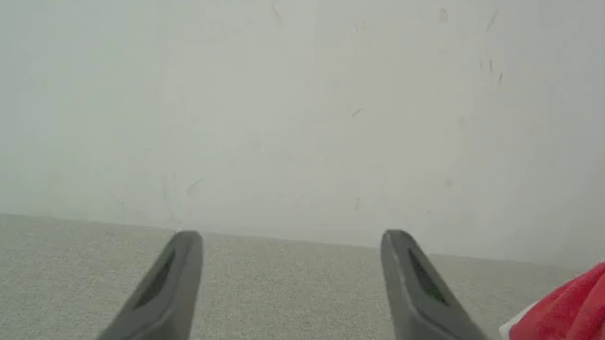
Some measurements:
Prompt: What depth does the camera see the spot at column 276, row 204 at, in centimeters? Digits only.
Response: 63.6

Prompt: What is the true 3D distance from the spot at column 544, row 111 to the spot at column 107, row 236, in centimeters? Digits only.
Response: 56.0

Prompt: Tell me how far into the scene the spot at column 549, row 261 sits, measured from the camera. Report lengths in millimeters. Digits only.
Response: 712

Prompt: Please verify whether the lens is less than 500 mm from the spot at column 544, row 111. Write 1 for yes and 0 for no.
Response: 0

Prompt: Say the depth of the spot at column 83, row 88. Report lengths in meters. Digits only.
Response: 0.558

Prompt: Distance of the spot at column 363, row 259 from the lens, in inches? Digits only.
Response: 18.1

